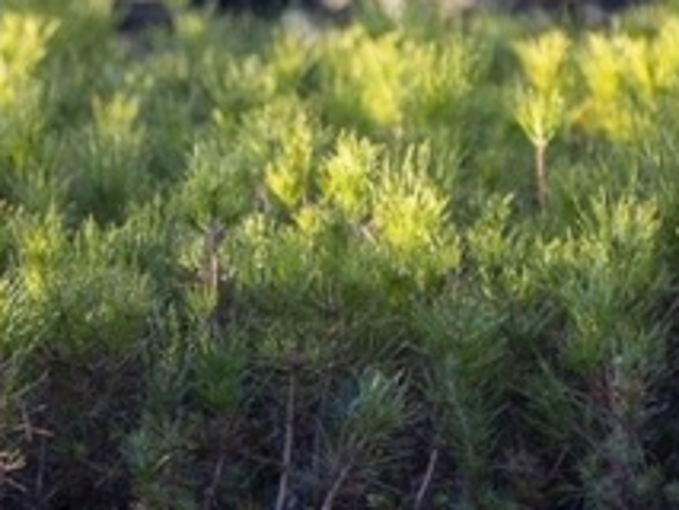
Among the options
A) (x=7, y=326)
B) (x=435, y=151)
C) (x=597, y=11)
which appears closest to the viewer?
(x=7, y=326)

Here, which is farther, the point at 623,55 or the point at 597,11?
the point at 597,11

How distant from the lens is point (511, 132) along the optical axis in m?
13.6

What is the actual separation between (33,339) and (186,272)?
2.12 ft

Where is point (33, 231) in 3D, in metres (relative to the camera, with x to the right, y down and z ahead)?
(-0.50, -0.04, 11.63)

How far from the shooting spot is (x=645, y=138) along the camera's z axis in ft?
42.7

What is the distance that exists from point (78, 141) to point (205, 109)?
0.90m

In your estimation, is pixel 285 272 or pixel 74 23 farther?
pixel 74 23

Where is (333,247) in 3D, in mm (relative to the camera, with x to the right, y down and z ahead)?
(-10, -13, 11533)

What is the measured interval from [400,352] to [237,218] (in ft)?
2.38

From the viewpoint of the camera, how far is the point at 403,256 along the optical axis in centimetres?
1146

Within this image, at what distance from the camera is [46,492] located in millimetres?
11266

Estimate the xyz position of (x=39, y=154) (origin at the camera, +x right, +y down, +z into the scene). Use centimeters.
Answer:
(-55, -18, 1293)

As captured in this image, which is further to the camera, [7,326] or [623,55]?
[623,55]

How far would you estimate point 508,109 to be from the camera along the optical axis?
13.5m

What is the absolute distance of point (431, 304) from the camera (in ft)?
37.3

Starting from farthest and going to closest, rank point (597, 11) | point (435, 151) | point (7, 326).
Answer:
point (597, 11)
point (435, 151)
point (7, 326)

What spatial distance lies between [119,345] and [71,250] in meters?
0.47

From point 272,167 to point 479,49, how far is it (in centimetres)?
220

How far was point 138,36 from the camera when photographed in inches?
725

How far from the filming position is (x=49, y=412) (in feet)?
37.0

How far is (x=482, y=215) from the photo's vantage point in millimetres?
12117

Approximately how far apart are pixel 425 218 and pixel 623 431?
604 millimetres
